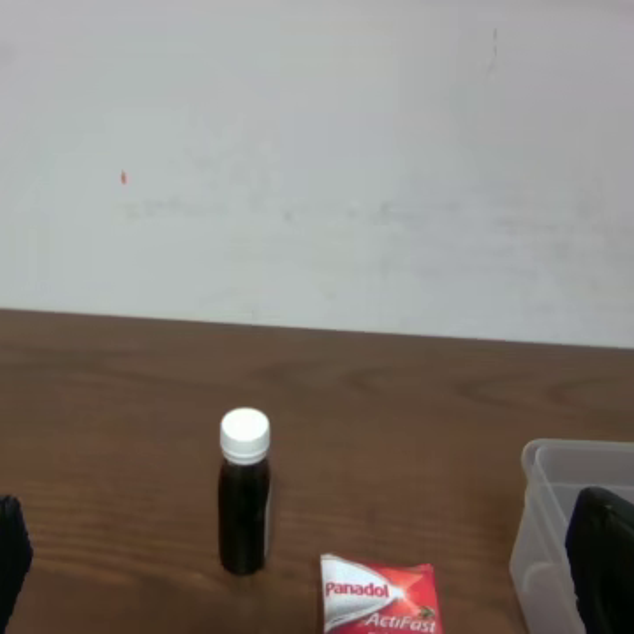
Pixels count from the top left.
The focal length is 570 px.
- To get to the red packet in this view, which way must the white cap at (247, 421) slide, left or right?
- Right.
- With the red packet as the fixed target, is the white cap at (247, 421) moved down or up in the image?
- Down.
